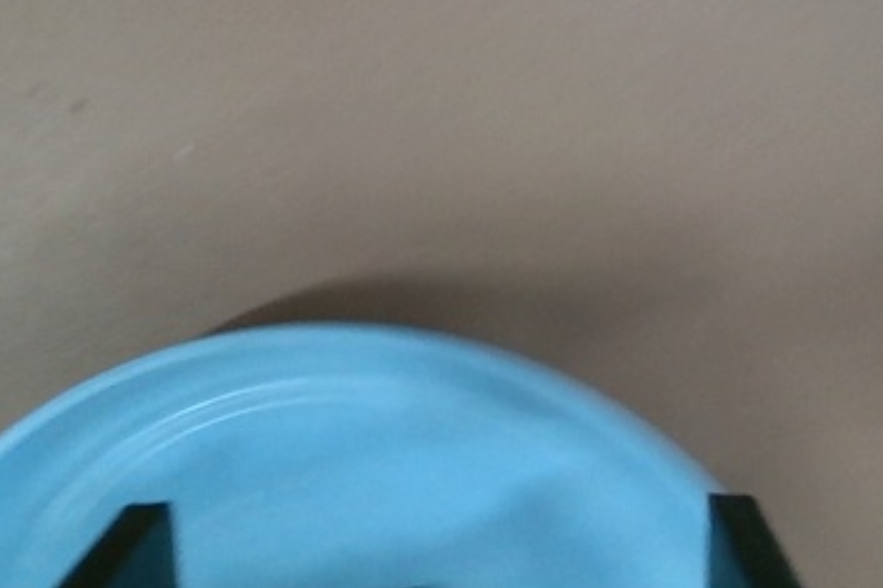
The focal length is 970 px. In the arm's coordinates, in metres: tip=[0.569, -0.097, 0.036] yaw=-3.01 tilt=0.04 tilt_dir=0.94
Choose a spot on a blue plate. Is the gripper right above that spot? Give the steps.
Blue plate: pixel (451, 476)
Spot straight below the gripper: (463, 437)
Error right in the picture ≈ -0.003 m
Error up in the picture ≈ -0.009 m
Picture right, in the arm's axes = (cos(yaw), sin(yaw)) = (cos(-3.01), sin(-3.01)) = (-0.991, -0.131)
Picture up, in the arm's axes = (-sin(yaw), cos(yaw)) = (0.131, -0.991)
Move = error right × picture right + error up × picture up = -0.003 × (-0.991, -0.131) + (-0.009) × (0.131, -0.991) = (0.002, 0.009) m
Target = tip + move = (0.569, -0.097) + (0.002, 0.009) = (0.571, -0.088) m
Distance to move = √(0.002² + 0.009²) = 0.009 m
Lined up (within 0.02 m)? 0.009 < 0.02, so yes
